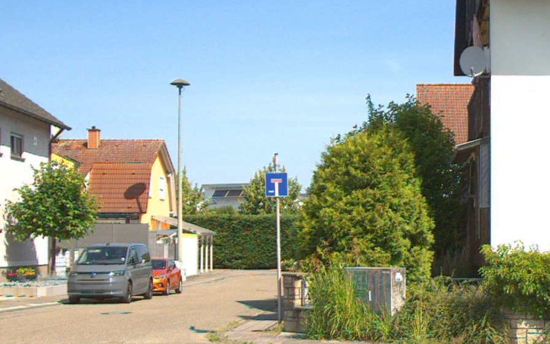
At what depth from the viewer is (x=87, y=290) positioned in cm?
3226

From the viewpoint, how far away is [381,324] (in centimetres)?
1538

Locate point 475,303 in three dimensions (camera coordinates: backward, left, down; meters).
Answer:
(-14.59, -3.00, 1.87)

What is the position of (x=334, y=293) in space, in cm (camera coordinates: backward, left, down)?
(-1613, -97, 189)

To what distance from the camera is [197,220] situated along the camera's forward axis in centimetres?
8050

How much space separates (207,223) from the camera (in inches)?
3166

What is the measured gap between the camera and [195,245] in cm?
6469

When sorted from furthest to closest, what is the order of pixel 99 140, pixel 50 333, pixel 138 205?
1. pixel 99 140
2. pixel 138 205
3. pixel 50 333

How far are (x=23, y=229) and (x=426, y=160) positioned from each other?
19020 mm

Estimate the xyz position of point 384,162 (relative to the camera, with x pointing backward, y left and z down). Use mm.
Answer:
(-21402, -2370, -212)

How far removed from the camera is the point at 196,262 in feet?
213

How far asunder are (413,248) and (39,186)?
2229 centimetres

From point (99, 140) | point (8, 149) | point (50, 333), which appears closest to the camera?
point (50, 333)

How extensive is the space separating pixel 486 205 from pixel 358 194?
9.15 feet

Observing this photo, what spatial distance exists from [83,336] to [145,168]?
46.2 meters

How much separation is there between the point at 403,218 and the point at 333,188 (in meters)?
1.68

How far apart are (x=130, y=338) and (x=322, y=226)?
5771 millimetres

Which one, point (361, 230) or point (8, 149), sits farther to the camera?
point (8, 149)

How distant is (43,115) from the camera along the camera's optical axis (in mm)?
43336

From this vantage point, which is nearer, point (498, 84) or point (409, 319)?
point (409, 319)

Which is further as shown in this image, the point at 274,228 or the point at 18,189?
the point at 274,228

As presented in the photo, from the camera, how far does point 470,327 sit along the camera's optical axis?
14138 millimetres

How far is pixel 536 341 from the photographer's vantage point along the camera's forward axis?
13.7m
